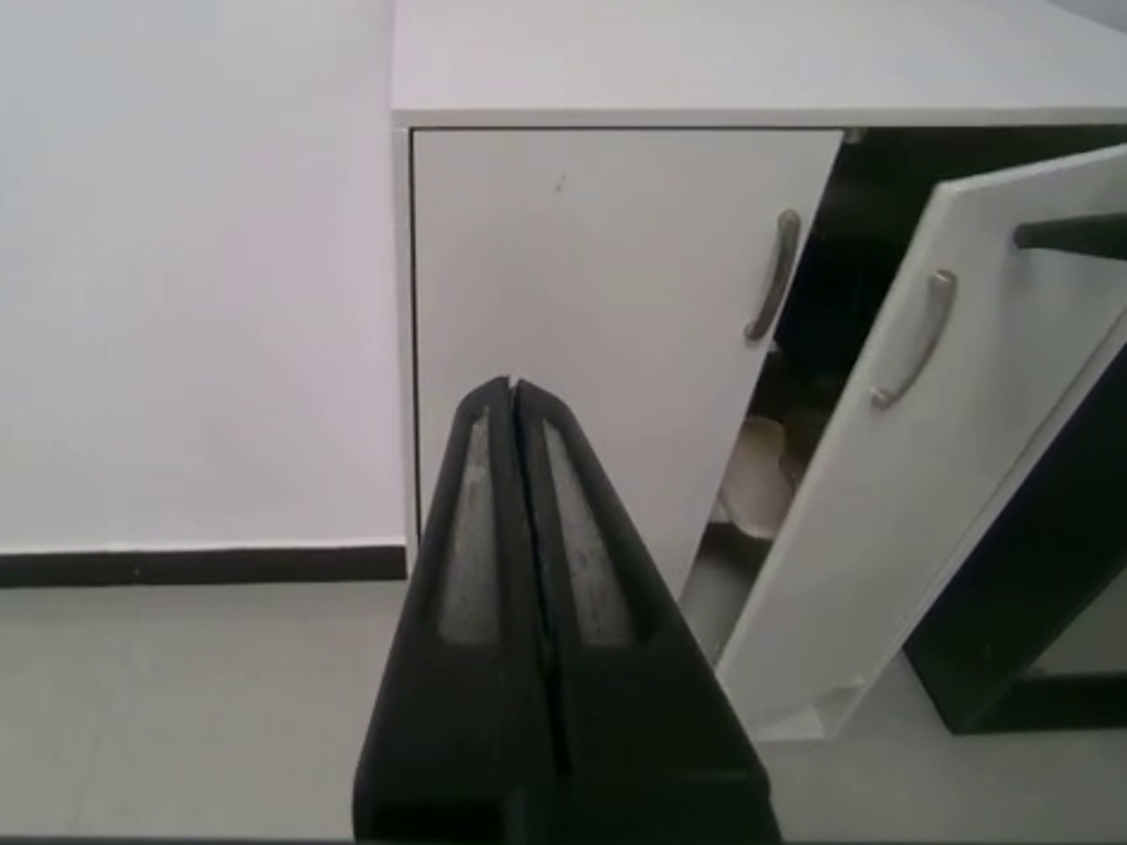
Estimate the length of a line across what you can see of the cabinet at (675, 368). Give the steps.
Physical span ≈ 55.7 cm
Edge pixels: (404, 368), (1082, 368)
Apparent span = 1082 - 404 = 678 px
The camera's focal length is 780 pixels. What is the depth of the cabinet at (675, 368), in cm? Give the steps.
Depth = focal length · physical span / apparent span = 780 · 55.7 / 678 = 64.1 cm
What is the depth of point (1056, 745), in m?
1.106
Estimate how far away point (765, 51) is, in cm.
55.2
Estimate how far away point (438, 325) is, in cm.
56.7
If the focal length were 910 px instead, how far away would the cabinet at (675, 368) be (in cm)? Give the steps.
Depth = focal length · physical span / apparent span = 910 · 55.7 / 678 = 74.8 cm
